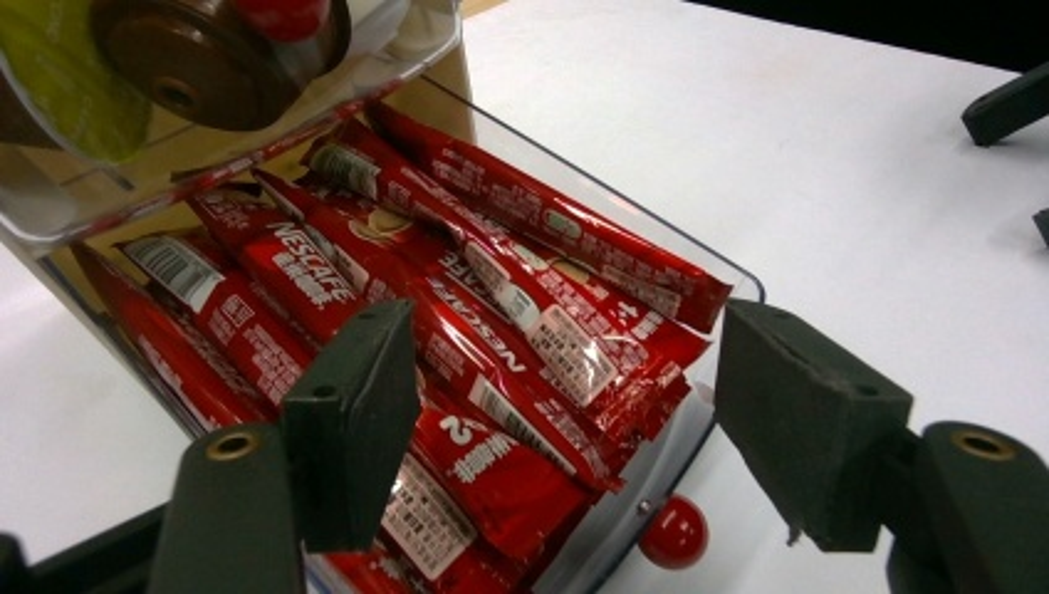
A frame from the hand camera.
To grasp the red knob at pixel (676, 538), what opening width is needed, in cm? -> Just about 1.3 centimetres.
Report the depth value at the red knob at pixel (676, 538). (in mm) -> About 124 millimetres.
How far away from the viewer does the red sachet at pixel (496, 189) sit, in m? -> About 0.173 metres from the camera.
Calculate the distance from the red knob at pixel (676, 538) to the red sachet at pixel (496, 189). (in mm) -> The distance is about 112 millimetres.
